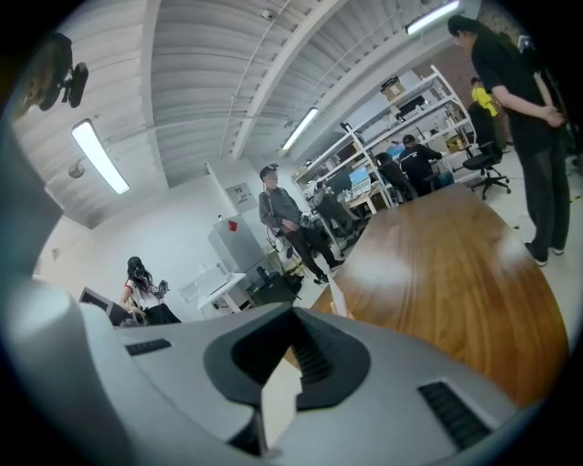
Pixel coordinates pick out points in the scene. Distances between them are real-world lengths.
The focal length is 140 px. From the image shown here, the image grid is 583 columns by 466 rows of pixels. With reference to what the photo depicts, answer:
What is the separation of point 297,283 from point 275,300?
0.502m

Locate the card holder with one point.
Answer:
[339,296]

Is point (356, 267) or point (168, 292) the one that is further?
point (168, 292)

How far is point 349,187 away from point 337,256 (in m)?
1.321

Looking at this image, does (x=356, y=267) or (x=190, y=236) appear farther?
(x=190, y=236)

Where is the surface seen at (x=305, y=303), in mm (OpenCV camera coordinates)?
(184, 920, 1600)

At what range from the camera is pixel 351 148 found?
2.897 metres

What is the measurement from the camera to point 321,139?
3361 mm

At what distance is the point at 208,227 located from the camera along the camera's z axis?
2.279 meters

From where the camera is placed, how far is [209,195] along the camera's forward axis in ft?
7.958

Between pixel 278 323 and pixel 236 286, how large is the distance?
2.580m

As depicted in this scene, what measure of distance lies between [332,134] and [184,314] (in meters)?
5.276

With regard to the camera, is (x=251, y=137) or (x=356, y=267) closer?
(x=356, y=267)

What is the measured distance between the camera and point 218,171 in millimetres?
2440

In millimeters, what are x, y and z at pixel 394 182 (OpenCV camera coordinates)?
(1254, -579, 1378)

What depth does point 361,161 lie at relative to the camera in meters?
2.375

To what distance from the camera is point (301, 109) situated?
239.7 centimetres

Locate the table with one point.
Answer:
[455, 265]

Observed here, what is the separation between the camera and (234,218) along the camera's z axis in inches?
80.91
